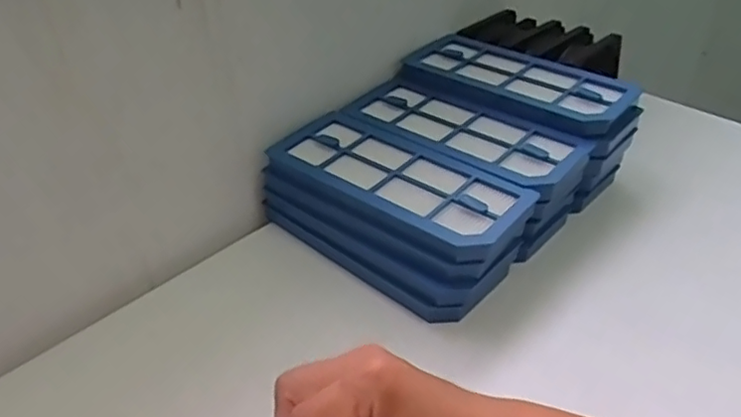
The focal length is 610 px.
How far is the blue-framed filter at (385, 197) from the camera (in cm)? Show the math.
Edge pixels: (282, 140), (521, 235)
Physical size ≈ 20.5 cm
Apparent size = √((521 - 282)² + (235 - 140)²) = 257 px
Depth = focal length · physical size / apparent size = 610 · 20.5 / 257 = 48.7 cm
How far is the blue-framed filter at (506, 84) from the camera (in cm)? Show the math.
Edge pixels: (409, 54), (622, 113)
Physical size ≈ 20.9 cm
Apparent size = √((622 - 409)² + (113 - 54)²) = 221 px
Depth = focal length · physical size / apparent size = 610 · 20.9 / 221 = 57.7 cm
